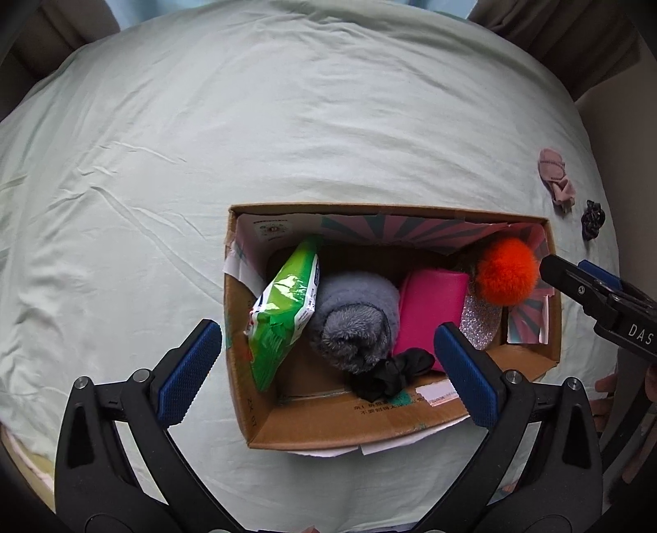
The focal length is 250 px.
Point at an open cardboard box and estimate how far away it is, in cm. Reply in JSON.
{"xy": [337, 427], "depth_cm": 15.4}
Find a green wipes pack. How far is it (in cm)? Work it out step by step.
Location: (283, 311)
Opposite edges: (259, 297), (305, 325)
Apparent size = √((305 − 259)² + (325 − 297)²) = 54 px
Actual size ≈ 3.5 cm
Distance = focal length × actual size / apparent size = 250 × 3.5 / 54 = 16.2 cm
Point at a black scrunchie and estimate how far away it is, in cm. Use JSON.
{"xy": [389, 373], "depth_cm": 17.9}
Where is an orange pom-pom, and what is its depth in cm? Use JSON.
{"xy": [507, 270], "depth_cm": 19.9}
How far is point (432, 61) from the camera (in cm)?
32.9
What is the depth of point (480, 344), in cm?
23.7
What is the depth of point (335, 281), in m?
0.197
